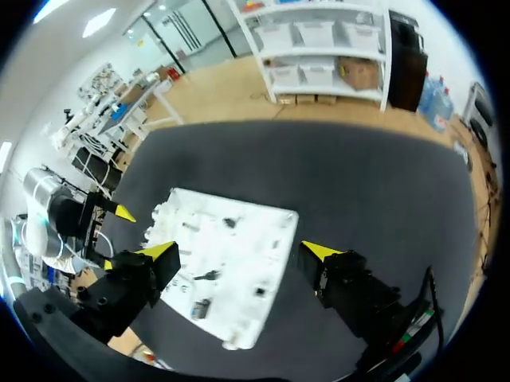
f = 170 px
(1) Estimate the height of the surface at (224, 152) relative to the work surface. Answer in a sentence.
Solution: It's 0 mm up.
